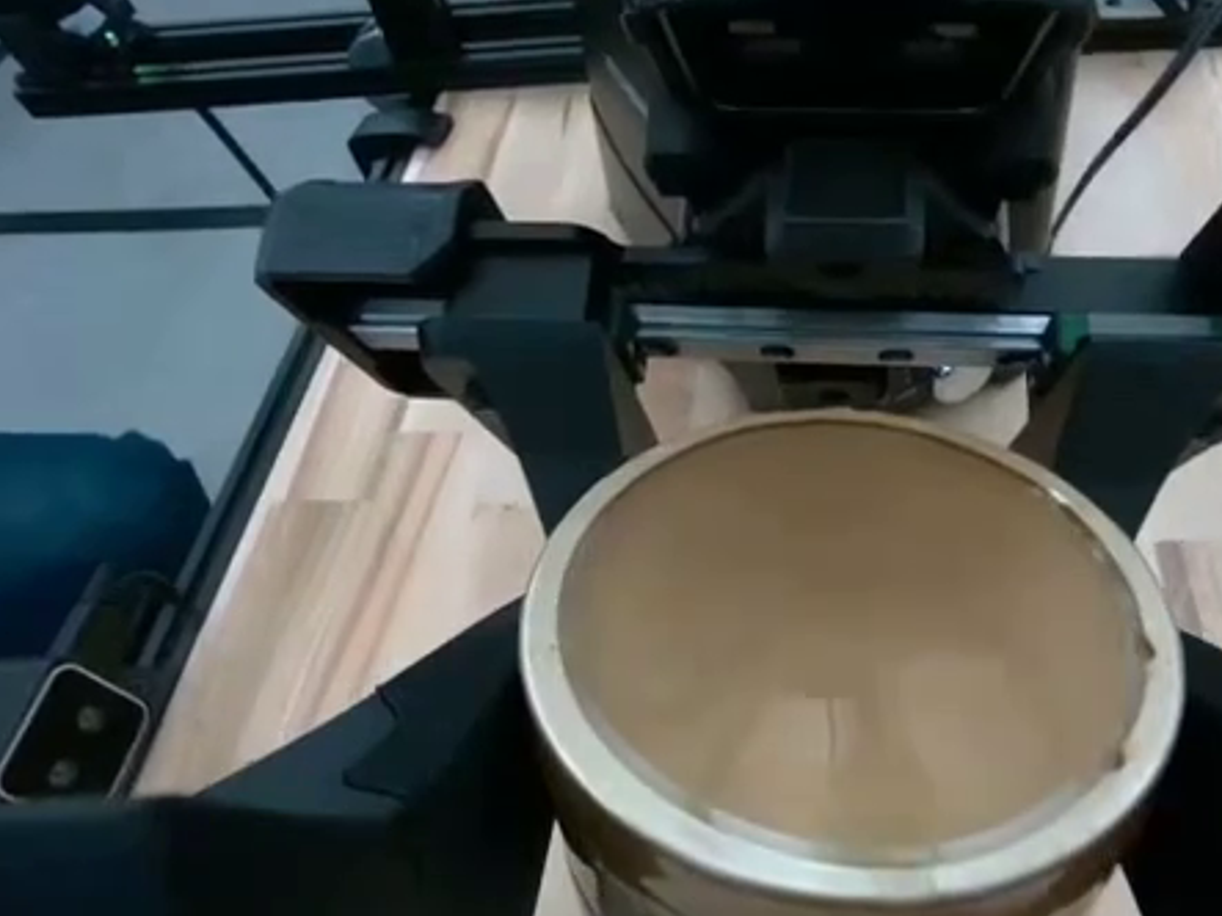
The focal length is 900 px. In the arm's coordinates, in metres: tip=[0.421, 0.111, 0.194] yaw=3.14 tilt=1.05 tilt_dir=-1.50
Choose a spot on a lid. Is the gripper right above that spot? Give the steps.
Lid: at (853, 649)
Where the gripper would land: (829, 623)
Error right in the picture: about 0.002 m
Error up in the picture: about -0.013 m
Picture right, in the arm's axes = (cos(yaw), sin(yaw)) = (cos(3.14), sin(3.14)) = (-1.000, 0.002)
Picture up, in the arm's axes = (-sin(yaw), cos(yaw)) = (-0.002, -1.000)
Move = error right * picture right + error up * picture up = 0.002 * (-1.000, 0.002) + (-0.013) * (-0.002, -1.000) = (-0.002, 0.013) m
Goal = tip + move = (0.421, 0.111) + (-0.002, 0.013) = (0.419, 0.124) m
Length of the move = sqrt((-0.002)^2 + 0.013^2) = 0.013 m
Lined up (within 0.02 m)? 0.013 < 0.02, so yes
